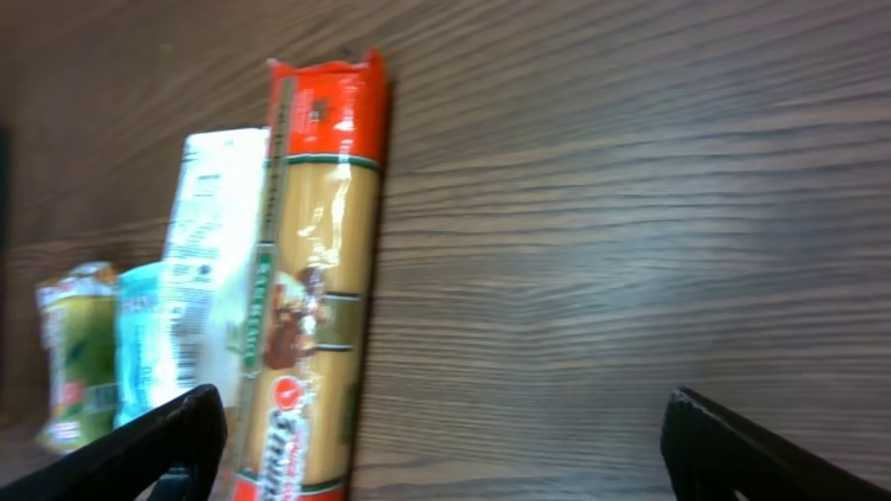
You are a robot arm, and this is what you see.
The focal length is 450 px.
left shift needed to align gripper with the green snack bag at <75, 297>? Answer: Yes
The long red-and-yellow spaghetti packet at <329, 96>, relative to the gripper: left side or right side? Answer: left
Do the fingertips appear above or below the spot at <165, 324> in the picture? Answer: Below
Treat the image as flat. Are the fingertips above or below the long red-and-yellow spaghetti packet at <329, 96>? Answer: Below
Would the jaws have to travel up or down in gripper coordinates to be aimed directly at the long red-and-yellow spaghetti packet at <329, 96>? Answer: up
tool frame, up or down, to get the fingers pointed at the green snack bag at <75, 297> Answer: down
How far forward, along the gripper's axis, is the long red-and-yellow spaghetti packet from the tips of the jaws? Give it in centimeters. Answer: 20.0
